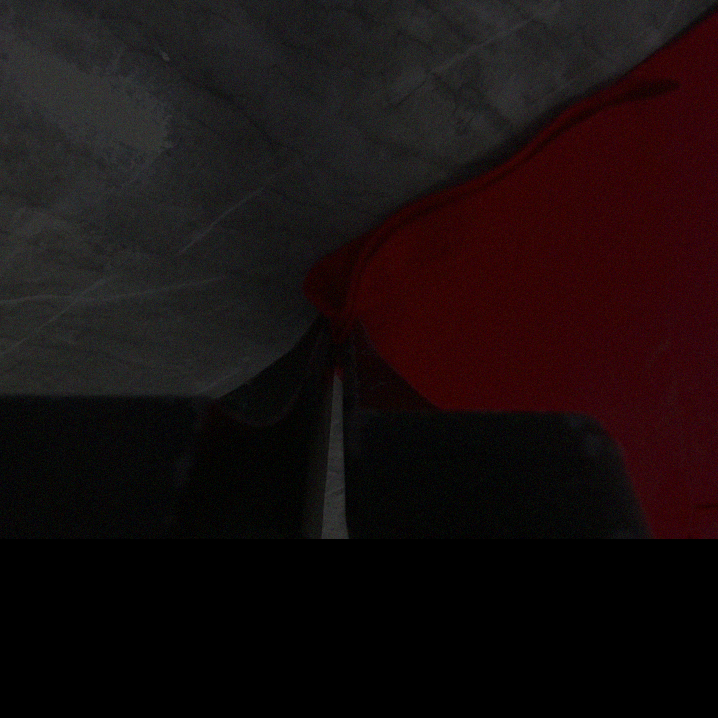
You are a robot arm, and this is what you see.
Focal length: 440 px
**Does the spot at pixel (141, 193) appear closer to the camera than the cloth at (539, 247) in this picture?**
yes

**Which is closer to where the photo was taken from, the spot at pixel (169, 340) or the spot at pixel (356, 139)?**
spot at pixel (356, 139)

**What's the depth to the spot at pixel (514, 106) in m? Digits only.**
0.122

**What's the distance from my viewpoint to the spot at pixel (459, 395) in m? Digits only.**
0.183

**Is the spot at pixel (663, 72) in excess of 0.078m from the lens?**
yes

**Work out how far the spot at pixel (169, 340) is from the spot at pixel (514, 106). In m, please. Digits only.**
0.127

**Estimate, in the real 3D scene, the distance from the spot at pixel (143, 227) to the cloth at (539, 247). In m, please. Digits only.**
0.123

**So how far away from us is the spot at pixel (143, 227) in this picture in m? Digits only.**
0.118

